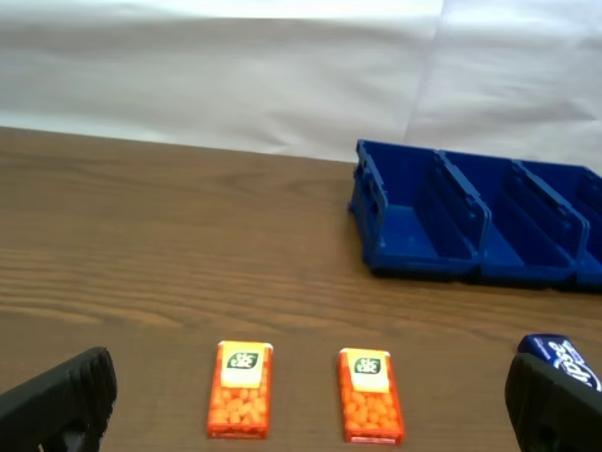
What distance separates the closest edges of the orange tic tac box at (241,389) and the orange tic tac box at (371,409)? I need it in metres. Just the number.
0.047
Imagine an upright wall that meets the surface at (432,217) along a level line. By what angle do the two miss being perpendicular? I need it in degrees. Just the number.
87
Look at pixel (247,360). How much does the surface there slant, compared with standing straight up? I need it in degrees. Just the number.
85
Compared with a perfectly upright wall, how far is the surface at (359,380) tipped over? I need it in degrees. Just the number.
86
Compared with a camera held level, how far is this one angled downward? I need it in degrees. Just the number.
33
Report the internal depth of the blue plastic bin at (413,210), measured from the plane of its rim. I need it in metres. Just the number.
0.078
